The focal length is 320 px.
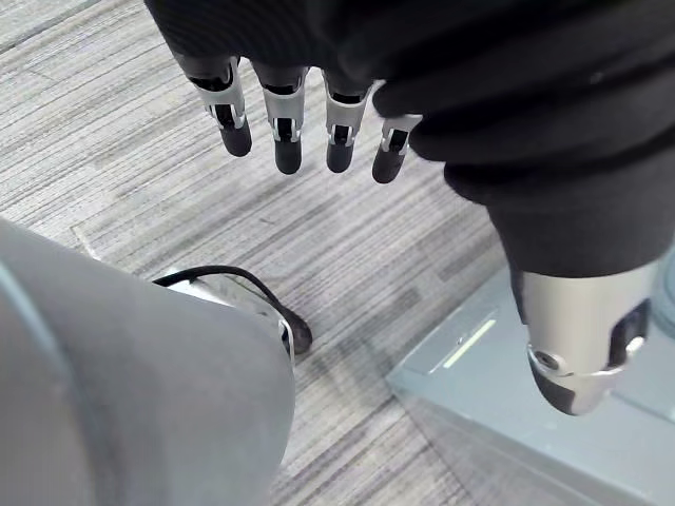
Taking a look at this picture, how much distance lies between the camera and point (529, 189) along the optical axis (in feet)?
0.210

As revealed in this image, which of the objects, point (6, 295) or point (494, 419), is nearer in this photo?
point (6, 295)

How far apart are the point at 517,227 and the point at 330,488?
54.8 centimetres

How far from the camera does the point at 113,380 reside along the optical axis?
0.094m

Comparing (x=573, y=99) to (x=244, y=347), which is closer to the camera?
(x=573, y=99)

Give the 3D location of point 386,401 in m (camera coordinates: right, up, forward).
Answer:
(0.065, -0.228, 0.523)

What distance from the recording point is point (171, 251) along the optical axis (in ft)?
1.599

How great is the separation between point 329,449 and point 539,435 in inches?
13.89

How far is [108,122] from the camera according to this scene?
1.630 feet

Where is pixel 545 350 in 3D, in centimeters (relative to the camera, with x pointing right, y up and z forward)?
(6.2, -2.8, 10.0)

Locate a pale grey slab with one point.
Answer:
[497, 369]

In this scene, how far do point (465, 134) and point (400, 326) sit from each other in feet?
1.655

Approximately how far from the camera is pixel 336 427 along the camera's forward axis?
502mm

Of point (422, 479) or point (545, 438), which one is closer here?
point (545, 438)

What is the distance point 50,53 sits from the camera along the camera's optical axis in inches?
19.44

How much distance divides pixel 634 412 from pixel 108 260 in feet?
1.971

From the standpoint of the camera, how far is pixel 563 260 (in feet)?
0.246

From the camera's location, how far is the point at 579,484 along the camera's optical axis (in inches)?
7.35
